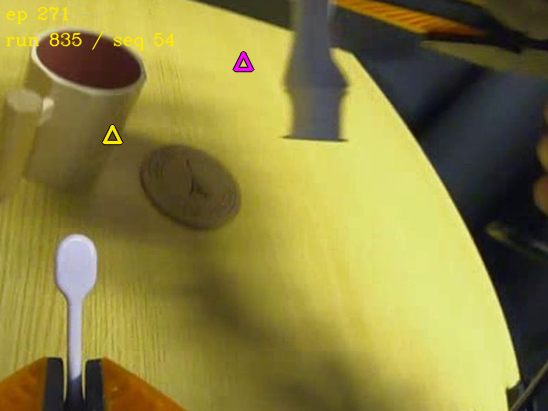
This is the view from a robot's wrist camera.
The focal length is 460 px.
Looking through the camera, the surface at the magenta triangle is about 574 millimetres away.
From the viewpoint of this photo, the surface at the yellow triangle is 286 millimetres away.
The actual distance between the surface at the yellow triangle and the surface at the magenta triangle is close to 337 millimetres.
